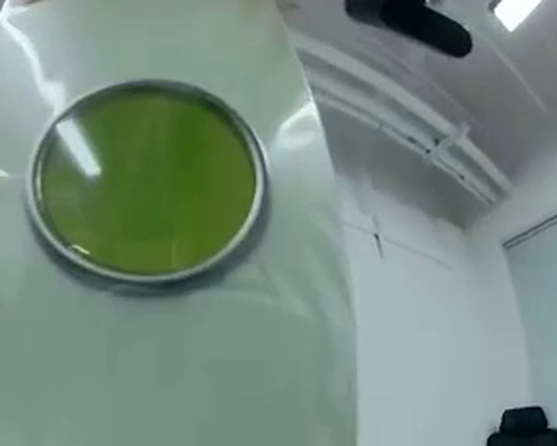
The distance from the camera to the point at (43, 272) is 4.9 cm.
The distance from the camera to the point at (402, 237) is 216.0 cm.
The distance from the camera to the point at (26, 113) is 6.1 cm.
The distance from the camera to the point at (365, 324) is 152.8 cm.
The distance from the camera to the point at (253, 386) is 6.0 cm.
The distance from the camera to the point at (393, 328) is 163.6 cm.
